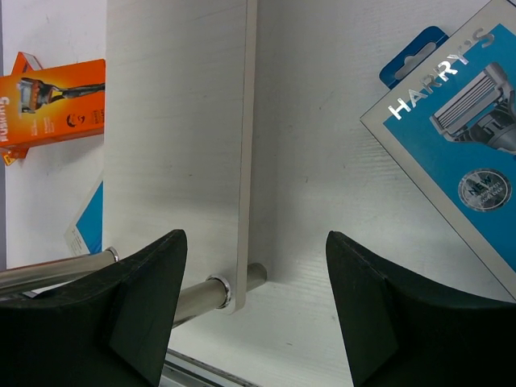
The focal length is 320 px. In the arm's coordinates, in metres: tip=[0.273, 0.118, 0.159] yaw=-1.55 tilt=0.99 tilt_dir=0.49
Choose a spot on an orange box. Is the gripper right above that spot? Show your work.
Orange box: at (49, 105)
Spot straight below the gripper: (353, 210)
Error right in the picture ≈ -0.410 m
Error up in the picture ≈ 0.133 m
Picture right, in the arm's axes = (cos(yaw), sin(yaw)) = (cos(-1.55), sin(-1.55)) = (0.021, -1.000)
Picture up, in the arm's axes = (-sin(yaw), cos(yaw)) = (1.000, 0.021)
Move = error right × picture right + error up × picture up = -0.410 × (0.021, -1.000) + 0.133 × (1.000, 0.021) = (0.124, 0.413) m
New position = tip + move = (0.273, 0.118) + (0.124, 0.413) = (0.397, 0.531) m
Distance to move = √(0.124² + 0.413²) = 0.431 m
Lined up (within 0.02 m)? 0.431 ≥ 0.02, so no
